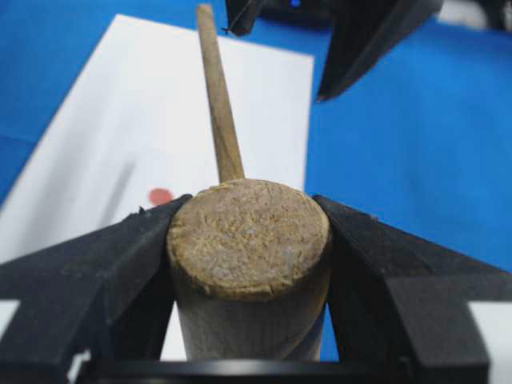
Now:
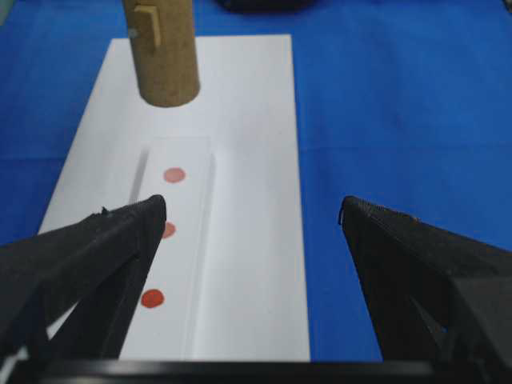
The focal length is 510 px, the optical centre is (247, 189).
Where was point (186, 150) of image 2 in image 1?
[177, 169]
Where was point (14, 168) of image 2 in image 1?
out of view
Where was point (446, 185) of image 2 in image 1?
hidden
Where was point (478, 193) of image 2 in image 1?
hidden
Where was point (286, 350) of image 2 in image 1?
out of view
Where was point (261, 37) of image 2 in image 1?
[282, 53]
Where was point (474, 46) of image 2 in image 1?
[503, 117]
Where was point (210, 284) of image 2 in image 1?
[176, 340]
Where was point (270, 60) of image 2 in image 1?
[288, 82]
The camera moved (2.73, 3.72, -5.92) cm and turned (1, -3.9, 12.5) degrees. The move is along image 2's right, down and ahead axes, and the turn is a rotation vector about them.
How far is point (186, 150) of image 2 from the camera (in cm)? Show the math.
In image 1: (177, 169)
Lens distortion: small
With the camera's turn undone = (177, 169) rotated by (-1, 3.9, -12.5) degrees = (210, 190)
Disparity in y = 190 − 150 = 40 px
Pixels from centre = 190 − 189 = 1 px
Depth = (focal length × move down − pixels from centre × move ahead) / disparity = (510 × 3.72 − 1 × (-5.92)) / 40 = (1897.2 − (-5.92)) / 40 = 1903.12 / 40 = 47.6 cm
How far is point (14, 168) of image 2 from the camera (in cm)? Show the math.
In image 1: out of view, so can't triangulate
Depth by eye ≈ 49.5 cm
